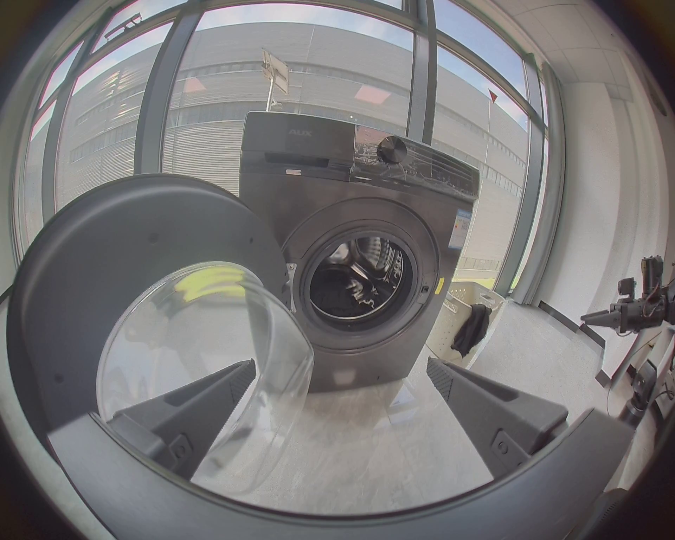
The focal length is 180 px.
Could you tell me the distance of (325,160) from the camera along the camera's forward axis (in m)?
0.317

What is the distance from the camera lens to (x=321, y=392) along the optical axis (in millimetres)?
617

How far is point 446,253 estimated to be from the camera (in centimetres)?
47.0

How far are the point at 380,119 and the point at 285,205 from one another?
927 mm

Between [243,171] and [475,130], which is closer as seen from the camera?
[243,171]

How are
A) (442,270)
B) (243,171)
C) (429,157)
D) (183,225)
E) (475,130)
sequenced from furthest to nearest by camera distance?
(475,130)
(442,270)
(429,157)
(243,171)
(183,225)

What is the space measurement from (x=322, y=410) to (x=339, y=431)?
9.8 cm

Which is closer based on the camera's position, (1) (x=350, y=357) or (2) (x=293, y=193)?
(2) (x=293, y=193)

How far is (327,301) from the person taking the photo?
2.080ft

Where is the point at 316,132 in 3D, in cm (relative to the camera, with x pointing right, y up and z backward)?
(-3.8, 26.2, -29.6)

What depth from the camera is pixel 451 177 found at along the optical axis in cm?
37.7

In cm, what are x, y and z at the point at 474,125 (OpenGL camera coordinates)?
(98.9, 103.9, -89.6)

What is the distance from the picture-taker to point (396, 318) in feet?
1.751

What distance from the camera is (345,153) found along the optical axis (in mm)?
317

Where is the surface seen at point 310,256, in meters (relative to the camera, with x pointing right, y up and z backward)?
(-0.059, 0.031, -0.405)

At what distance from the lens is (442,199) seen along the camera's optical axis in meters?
0.400

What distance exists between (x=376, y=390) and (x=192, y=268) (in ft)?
2.546

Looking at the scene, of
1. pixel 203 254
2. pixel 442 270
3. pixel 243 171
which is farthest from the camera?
pixel 442 270

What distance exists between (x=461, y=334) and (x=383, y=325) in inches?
18.40

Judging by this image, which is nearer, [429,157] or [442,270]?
[429,157]

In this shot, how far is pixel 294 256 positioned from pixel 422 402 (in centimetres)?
75.4

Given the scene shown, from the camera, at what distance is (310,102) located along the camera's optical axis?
740mm

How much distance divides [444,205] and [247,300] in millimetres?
477
